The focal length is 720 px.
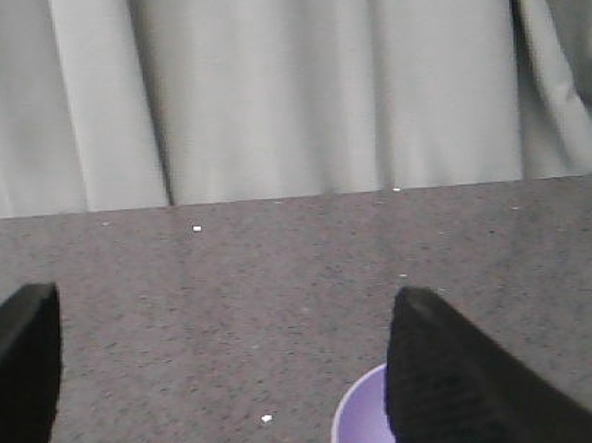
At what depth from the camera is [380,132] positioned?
76.6cm

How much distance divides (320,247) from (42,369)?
60.2 centimetres

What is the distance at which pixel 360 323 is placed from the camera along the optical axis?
609mm

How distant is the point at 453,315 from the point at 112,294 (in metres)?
0.598

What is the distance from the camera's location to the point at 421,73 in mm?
732

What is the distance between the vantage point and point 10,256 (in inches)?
29.41

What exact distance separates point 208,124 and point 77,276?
212 millimetres

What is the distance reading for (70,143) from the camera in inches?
30.48

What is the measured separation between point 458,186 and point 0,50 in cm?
49.8

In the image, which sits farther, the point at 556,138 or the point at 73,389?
the point at 556,138

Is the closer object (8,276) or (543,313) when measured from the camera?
(543,313)

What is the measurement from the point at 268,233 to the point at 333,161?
4.39 inches

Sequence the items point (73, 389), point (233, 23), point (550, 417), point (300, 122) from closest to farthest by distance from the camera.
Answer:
point (550, 417), point (73, 389), point (233, 23), point (300, 122)

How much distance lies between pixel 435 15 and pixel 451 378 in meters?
0.647

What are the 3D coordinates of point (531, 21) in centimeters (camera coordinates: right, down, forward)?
(22.0, -18.9, 68.6)

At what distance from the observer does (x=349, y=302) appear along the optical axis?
631 mm

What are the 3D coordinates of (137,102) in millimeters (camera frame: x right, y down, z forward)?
(-164, -124, 727)

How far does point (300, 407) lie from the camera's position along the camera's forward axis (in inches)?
21.23

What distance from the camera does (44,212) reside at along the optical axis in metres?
0.814

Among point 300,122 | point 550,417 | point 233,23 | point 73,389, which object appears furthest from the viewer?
point 300,122

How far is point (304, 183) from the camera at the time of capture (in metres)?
0.789

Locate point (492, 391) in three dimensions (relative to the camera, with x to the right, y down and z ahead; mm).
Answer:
(23, 20, 90)

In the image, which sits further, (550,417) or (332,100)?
(332,100)
